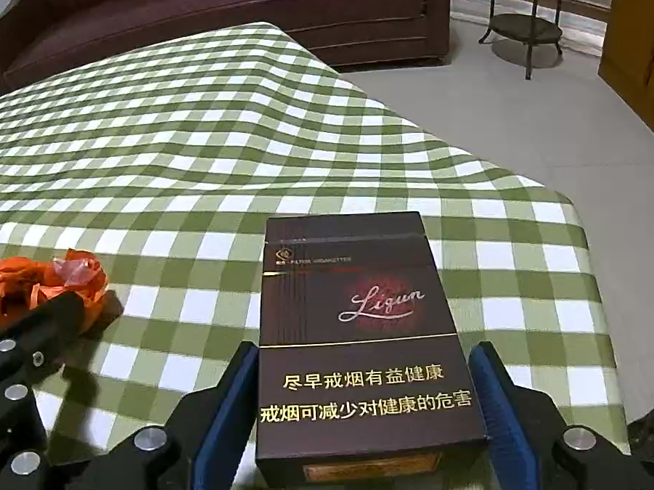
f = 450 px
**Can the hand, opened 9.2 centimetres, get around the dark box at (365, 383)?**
yes

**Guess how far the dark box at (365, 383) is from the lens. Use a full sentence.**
The depth of the dark box at (365, 383) is 0.104 metres.

